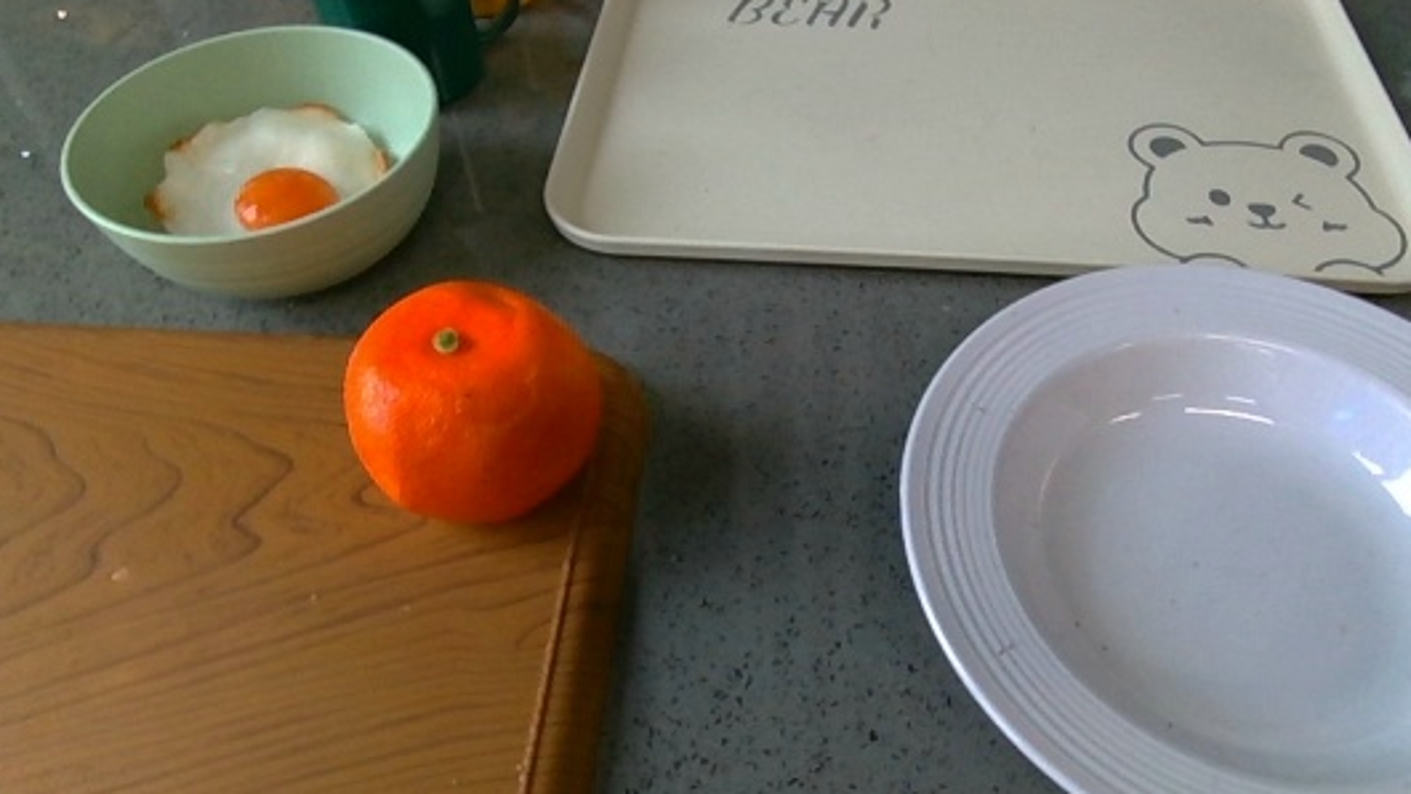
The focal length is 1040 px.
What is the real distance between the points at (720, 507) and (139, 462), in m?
0.20
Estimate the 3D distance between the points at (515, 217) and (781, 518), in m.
0.20
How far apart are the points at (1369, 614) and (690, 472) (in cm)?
23.2
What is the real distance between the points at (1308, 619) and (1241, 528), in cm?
3.5
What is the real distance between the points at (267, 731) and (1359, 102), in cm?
54.5
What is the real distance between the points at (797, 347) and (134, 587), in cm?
23.4
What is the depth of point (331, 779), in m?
0.28
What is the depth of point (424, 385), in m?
0.30
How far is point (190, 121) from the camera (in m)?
0.43
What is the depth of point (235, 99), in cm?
44.5
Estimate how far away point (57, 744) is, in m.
0.29
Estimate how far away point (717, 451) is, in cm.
37.7
